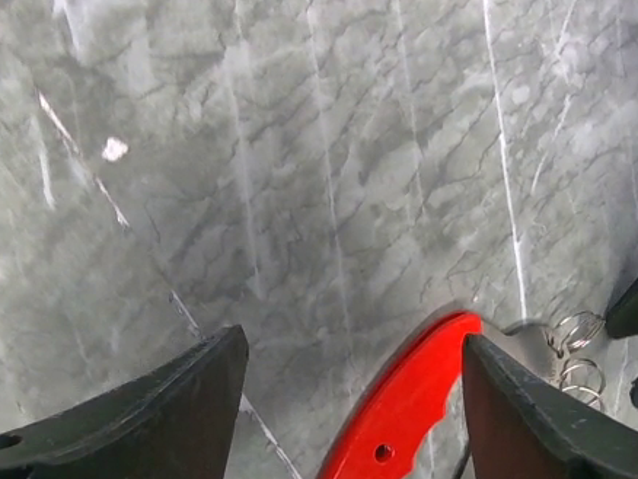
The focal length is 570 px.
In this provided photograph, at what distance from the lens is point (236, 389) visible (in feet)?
0.464

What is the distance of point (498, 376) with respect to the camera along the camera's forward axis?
0.343 feet

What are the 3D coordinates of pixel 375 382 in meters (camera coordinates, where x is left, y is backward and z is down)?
(-0.020, -0.199, 0.051)

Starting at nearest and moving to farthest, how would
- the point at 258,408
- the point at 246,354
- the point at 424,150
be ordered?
the point at 246,354, the point at 258,408, the point at 424,150

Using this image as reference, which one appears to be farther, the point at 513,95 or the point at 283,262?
the point at 513,95

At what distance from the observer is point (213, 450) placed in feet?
0.399

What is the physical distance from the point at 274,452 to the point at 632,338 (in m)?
0.177

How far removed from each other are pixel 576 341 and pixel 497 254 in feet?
0.196

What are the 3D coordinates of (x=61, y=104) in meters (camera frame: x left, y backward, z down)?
(0.068, -0.161, -0.036)

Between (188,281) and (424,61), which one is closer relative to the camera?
(188,281)

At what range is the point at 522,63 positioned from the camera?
224mm

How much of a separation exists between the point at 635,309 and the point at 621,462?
0.196m

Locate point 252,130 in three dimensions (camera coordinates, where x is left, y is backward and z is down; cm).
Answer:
(2.0, -18.2, -3.4)

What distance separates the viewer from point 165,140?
6.76 inches

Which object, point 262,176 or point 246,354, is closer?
point 246,354

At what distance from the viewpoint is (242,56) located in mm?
180

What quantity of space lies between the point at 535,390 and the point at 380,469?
0.113 metres

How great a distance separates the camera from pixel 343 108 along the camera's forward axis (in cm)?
19.3

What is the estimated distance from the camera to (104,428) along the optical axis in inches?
3.29

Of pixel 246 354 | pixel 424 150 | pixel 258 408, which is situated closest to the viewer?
pixel 246 354

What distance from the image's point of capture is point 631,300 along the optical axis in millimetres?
231

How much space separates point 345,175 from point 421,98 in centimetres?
4.2

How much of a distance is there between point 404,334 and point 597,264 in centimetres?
10.3
